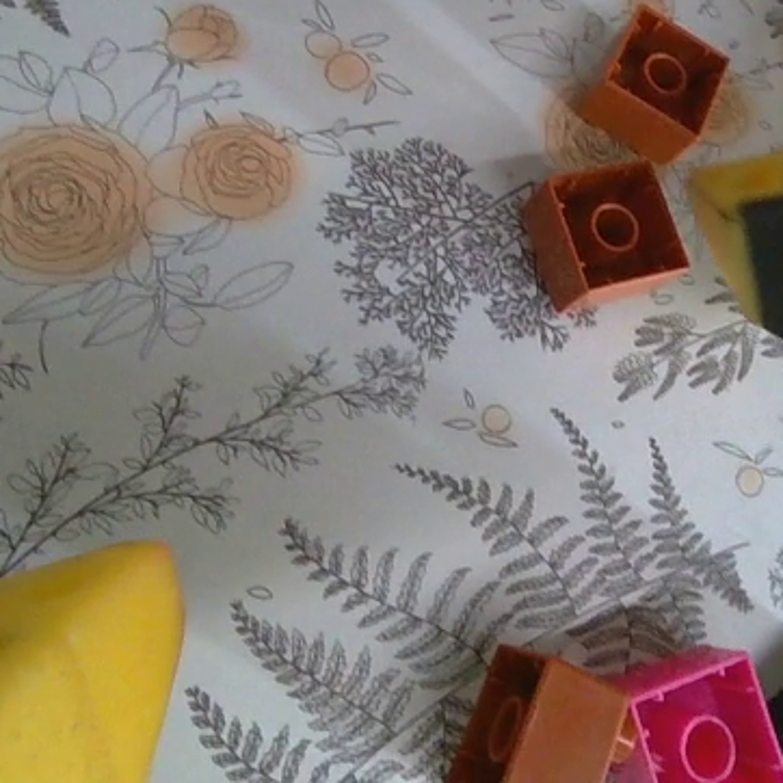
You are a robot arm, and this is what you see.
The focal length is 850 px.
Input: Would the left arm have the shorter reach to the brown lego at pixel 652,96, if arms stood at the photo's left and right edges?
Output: no
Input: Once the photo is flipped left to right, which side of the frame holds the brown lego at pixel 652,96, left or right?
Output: left
